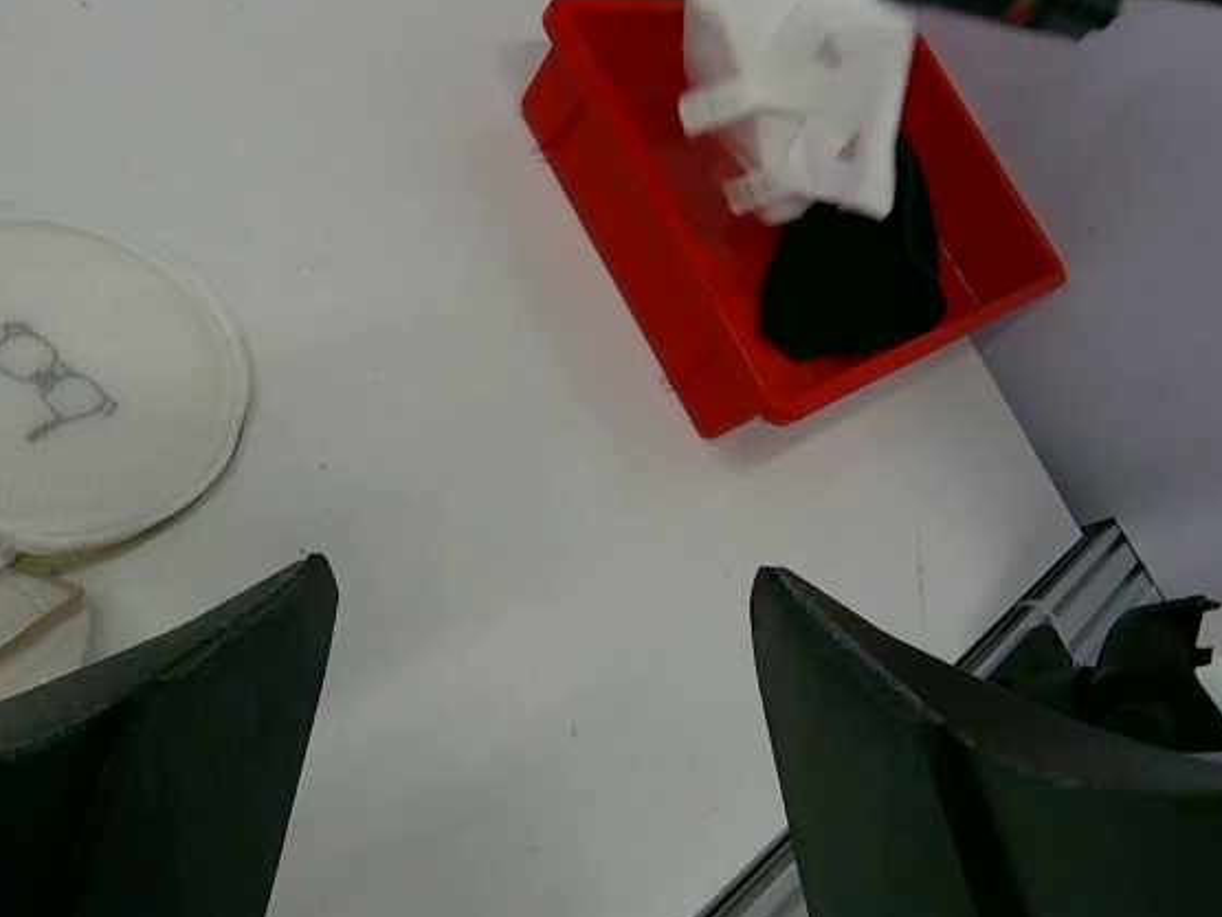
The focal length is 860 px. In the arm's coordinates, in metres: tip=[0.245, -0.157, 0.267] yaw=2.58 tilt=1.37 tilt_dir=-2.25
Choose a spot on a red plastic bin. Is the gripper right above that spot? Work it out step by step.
Red plastic bin: at (689, 262)
Where the gripper would land: (243, 761)
Offset right in the image ≈ 0.180 m
Offset up in the image ≈ 0.279 m
Image right, in the arm's axes = (cos(yaw), sin(yaw)) = (cos(2.58), sin(2.58)) = (-0.846, 0.533)
Image up, in the arm's axes = (-sin(yaw), cos(yaw)) = (-0.533, -0.846)
Move = offset right × image right + offset up × image up = 0.180 × (-0.846, 0.533) + 0.279 × (-0.533, -0.846) = (-0.301, -0.140) m
Target = tip + move = (0.245, -0.157) + (-0.301, -0.140) = (-0.056, -0.297) m
Length of the move = √((-0.301)² + (-0.140)²) = 0.332 m
Lined up (within 0.02 m)? 0.332 ≥ 0.02, so no
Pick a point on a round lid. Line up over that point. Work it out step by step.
Round lid: at (62, 379)
Where the gripper would land: (243, 761)
Offset right in the image ≈ -0.103 m
Offset up in the image ≈ 0.148 m
Image right, in the arm's axes = (cos(yaw), sin(yaw)) = (cos(2.58), sin(2.58)) = (-0.846, 0.533)
Image up, in the arm's axes = (-sin(yaw), cos(yaw)) = (-0.533, -0.846)
Move = offset right × image right + offset up × image up = -0.103 × (-0.846, 0.533) + 0.148 × (-0.533, -0.846) = (0.008, -0.180) m
Target = tip + move = (0.245, -0.157) + (0.008, -0.180) = (0.253, -0.337) m
Length of the move = √(0.008² + (-0.180)²) = 0.180 m
Already lined up (within 0.02 m)? 0.180 ≥ 0.02, so no
